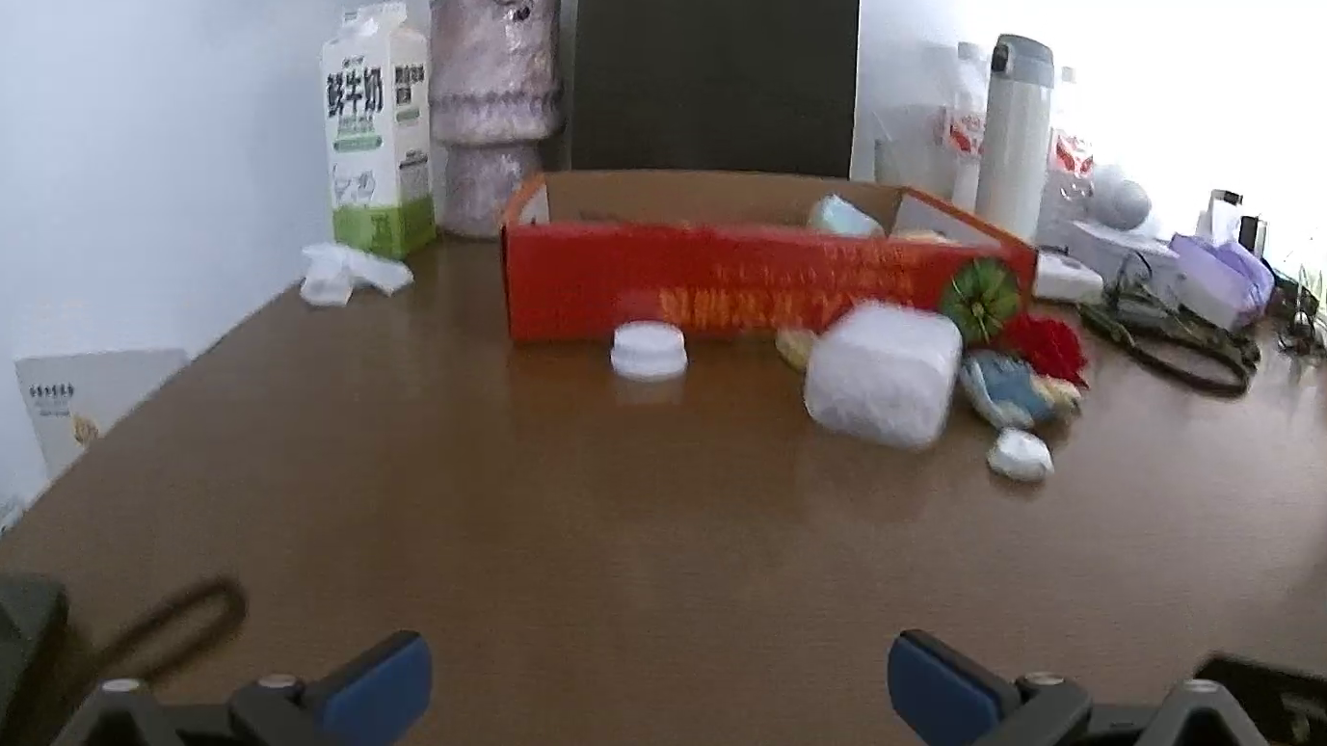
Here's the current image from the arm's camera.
<question>Which way do you tap the white lid, right or left in this view, to close the gap between it and the small white cap at (1019, 454)?</question>
<answer>right</answer>
<question>An arrow in the image starts at the white lid and ends at the small white cap at (1019, 454). Ignoring vertical movement, which way does it point, left or right?</question>
<answer>right</answer>
